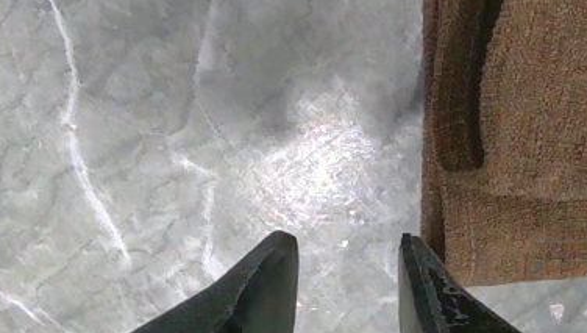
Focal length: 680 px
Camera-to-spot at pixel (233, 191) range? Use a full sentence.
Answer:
Relative to the camera, the spot at pixel (233, 191) sits at a depth of 17.8 cm.
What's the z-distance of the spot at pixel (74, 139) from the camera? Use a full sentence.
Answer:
Relative to the camera, the spot at pixel (74, 139) sits at a depth of 17.0 cm.
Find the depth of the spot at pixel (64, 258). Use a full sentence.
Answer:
The spot at pixel (64, 258) appears at a camera distance of 18.9 cm.
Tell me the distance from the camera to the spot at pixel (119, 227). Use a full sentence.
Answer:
The camera's distance to the spot at pixel (119, 227) comes out to 18.4 cm.
